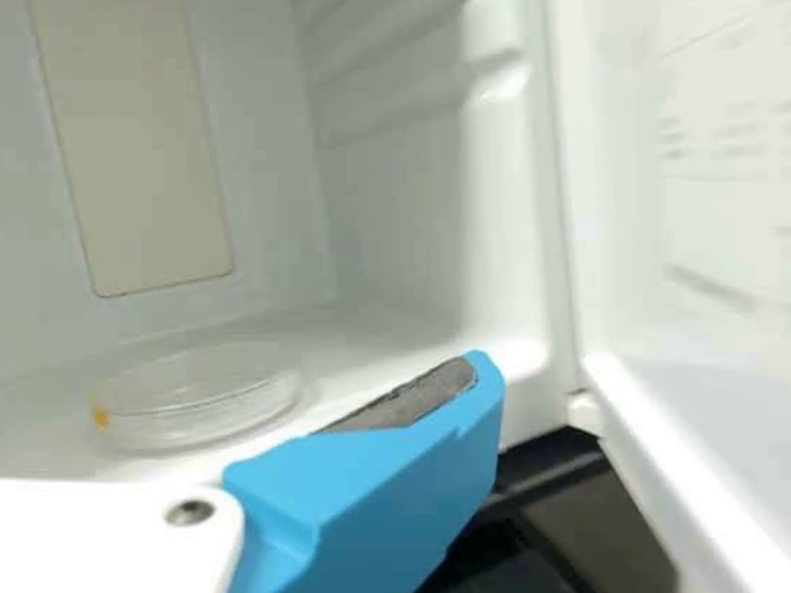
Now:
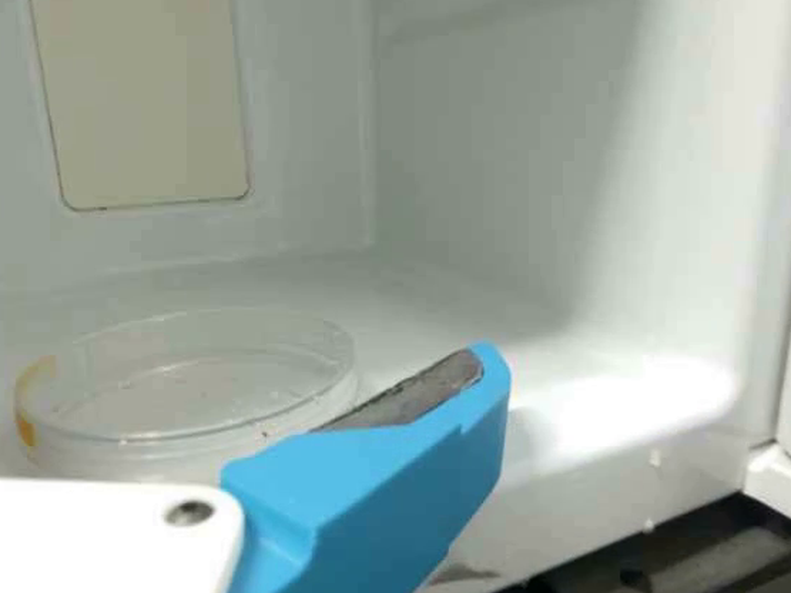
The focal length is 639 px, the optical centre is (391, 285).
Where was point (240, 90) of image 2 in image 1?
[220, 195]
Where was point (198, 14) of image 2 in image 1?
[184, 145]
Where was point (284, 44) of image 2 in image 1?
[250, 157]
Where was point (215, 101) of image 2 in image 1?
[202, 205]
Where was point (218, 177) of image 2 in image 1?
[210, 261]
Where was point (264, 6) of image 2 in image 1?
[232, 132]
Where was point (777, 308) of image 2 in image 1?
[563, 299]
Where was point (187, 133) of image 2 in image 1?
[183, 231]
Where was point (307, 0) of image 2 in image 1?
[263, 124]
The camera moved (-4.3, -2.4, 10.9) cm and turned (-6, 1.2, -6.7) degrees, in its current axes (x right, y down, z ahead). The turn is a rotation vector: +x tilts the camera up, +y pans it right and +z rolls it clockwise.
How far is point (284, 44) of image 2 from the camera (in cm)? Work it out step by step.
Same point in image 1: (250, 157)
Lens distortion: small
With the camera's turn undone = (250, 157) rotated by (6, -1.2, 6.7) degrees = (252, 68)
Disparity in x = 252 - 284 = -32 px
Pixels from centre = 252 - 391 = -139 px
Depth = (focal length × move right - pixels from centre × move ahead) / disparity = (639 × (-4.3) - (-139) × 10.9) / (-32) = (-2747.7 - (-1515.1)) / (-32) = -1232.6 / (-32) = 38.5 cm
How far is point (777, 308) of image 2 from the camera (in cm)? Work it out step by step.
Same point in image 1: (563, 299)
Lens distortion: small
With the camera's turn undone = (563, 299) rotated by (6, -1.2, 6.7) degrees = (550, 251)
Disparity in x = 550 - 777 = -227 px
Pixels from centre = 550 - 391 = 159 px
Depth = (focal length × move right - pixels from centre × move ahead) / disparity = (639 × (-4.3) - 159 × 10.9) / (-227) = (-2747.7 - 1733.1) / (-227) = -4480.8 / (-227) = 19.7 cm
